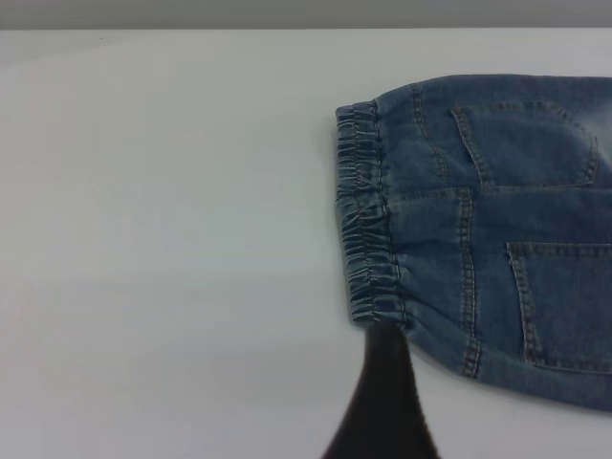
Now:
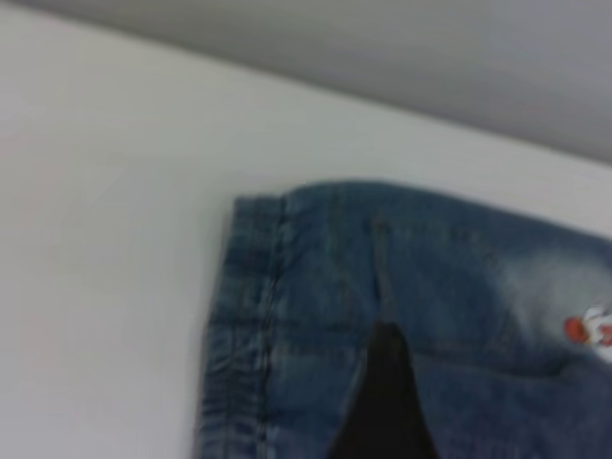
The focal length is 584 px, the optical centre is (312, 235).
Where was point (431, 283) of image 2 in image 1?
[515, 144]
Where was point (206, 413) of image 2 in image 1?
[349, 253]
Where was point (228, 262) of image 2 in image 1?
[341, 155]
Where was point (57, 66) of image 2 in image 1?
[188, 61]
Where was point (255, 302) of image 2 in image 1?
[368, 178]
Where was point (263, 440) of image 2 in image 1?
[396, 264]
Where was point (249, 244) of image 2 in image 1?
[354, 140]
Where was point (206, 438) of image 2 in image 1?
[353, 268]
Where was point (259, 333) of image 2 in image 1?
[376, 195]
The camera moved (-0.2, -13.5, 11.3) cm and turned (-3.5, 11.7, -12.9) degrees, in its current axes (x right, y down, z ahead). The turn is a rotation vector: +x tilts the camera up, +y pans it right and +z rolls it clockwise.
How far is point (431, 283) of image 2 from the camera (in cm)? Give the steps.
Match in image 1: (515, 144)
Lens distortion: small
Corrected for the turn = (515, 144) rotated by (3.5, -11.7, 12.9) degrees = (409, 146)
Shift in y = 146 - 283 = -137 px
Pixels from centre = 146 - 235 = -89 px
Depth = (focal length * move down - pixels from centre * move ahead) / shift = (584 * (-13.5) - (-89) * 11.3) / (-137) = (-7884 - (-1005.7)) / (-137) = -6878.3 / (-137) = 50.2 cm
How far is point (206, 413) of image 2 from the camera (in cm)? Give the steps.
Match in image 1: (349, 253)
Lens distortion: small
Corrected for the turn = (349, 253) rotated by (3.5, -11.7, 12.9) degrees = (229, 212)
Shift in y = 212 - 413 = -201 px
Pixels from centre = 212 - 235 = -23 px
Depth = (focal length * move down - pixels from centre * move ahead) / shift = (584 * (-13.5) - (-23) * 11.3) / (-201) = (-7884 - (-259.9)) / (-201) = -7624.1 / (-201) = 37.9 cm
